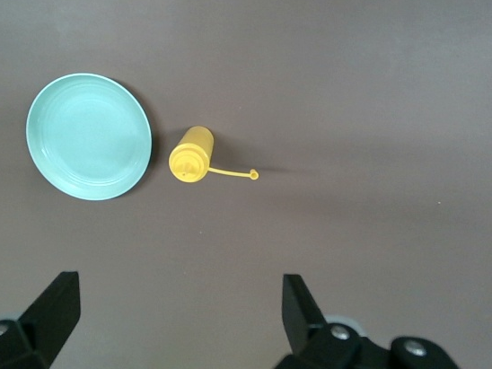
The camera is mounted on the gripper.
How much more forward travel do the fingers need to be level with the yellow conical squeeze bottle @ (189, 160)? 9.4 in
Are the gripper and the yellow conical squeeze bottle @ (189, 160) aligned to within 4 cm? yes
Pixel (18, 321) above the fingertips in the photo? no
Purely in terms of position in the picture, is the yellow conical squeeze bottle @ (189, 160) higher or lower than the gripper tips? higher
